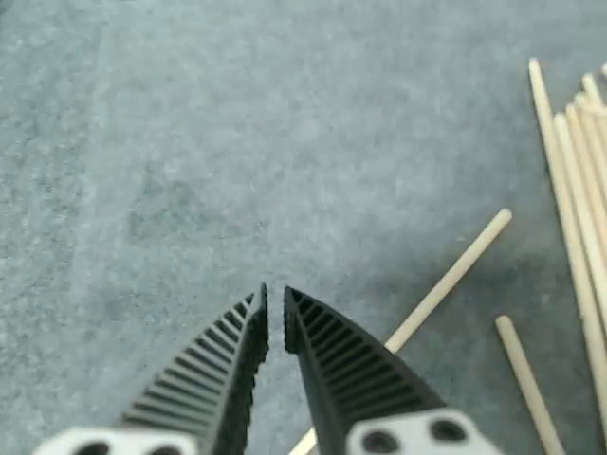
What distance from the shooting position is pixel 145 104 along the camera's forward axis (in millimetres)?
274

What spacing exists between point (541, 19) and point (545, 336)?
0.528ft

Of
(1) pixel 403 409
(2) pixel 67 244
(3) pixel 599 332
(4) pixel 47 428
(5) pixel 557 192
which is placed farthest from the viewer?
(2) pixel 67 244

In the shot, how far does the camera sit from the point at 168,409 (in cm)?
8.2

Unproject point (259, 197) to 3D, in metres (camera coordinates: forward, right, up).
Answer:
(0.230, -0.023, 0.016)

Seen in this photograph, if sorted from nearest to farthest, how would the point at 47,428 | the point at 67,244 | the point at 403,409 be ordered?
the point at 403,409 < the point at 47,428 < the point at 67,244

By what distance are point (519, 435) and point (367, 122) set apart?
15.8 centimetres

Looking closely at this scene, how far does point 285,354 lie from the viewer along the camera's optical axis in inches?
7.84

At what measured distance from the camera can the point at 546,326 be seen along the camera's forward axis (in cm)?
17.5

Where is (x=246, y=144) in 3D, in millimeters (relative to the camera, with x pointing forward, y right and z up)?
(244, -32, 48)

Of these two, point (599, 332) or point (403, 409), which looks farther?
point (599, 332)

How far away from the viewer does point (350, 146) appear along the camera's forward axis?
0.226m

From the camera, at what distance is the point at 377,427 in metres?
0.072

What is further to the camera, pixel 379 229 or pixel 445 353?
pixel 379 229

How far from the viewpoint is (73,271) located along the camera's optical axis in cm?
24.7

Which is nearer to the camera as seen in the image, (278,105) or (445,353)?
(445,353)

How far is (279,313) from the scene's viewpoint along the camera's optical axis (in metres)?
0.206

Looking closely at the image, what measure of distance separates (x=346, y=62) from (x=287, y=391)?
178 mm

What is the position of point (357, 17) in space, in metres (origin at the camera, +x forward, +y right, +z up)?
(0.253, 0.032, 0.124)

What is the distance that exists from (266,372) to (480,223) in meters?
0.120

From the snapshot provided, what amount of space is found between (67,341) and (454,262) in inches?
8.06

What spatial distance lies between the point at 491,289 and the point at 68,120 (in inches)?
10.92

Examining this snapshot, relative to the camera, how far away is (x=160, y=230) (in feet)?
0.787
